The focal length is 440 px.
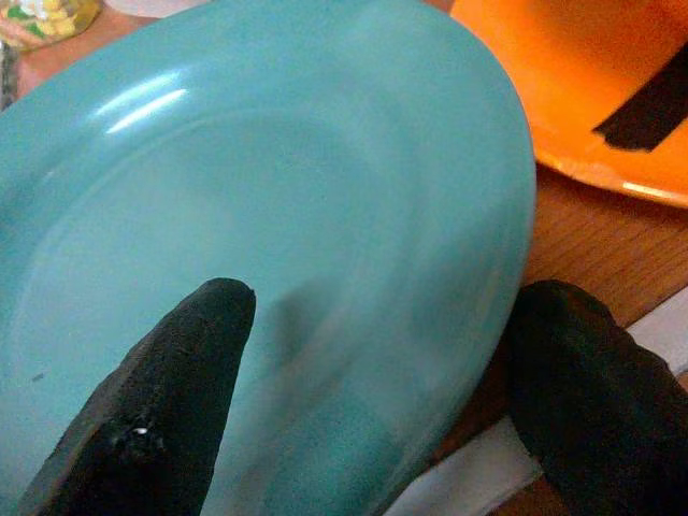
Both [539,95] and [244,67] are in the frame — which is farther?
[244,67]

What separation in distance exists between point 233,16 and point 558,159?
145 mm

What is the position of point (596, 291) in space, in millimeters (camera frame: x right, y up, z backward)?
(61, -9, -104)

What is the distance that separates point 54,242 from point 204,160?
2.69 inches

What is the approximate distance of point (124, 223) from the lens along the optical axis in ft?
0.543

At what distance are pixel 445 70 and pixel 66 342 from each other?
0.146 metres

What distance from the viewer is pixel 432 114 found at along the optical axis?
0.403ft

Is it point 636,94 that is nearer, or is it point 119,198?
point 636,94

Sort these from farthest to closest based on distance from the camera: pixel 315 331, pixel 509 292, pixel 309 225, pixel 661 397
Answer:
pixel 309 225 → pixel 315 331 → pixel 509 292 → pixel 661 397

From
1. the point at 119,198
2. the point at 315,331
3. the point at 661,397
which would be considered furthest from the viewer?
the point at 119,198

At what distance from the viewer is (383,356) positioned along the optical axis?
92mm

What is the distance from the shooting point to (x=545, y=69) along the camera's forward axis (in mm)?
144

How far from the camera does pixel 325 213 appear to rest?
13.3 cm

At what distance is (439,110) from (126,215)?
0.123 meters

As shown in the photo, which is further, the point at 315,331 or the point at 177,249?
the point at 177,249

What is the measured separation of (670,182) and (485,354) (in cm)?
6.9

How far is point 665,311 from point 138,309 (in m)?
0.145

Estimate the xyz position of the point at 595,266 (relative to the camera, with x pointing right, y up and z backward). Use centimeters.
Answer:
(6.3, -0.3, -10.7)

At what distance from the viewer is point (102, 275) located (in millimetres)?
153

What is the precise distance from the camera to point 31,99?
0.633 ft

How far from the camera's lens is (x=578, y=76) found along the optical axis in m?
0.138

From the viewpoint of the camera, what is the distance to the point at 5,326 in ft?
0.501

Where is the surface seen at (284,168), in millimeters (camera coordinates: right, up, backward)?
(-20, 30, -150)
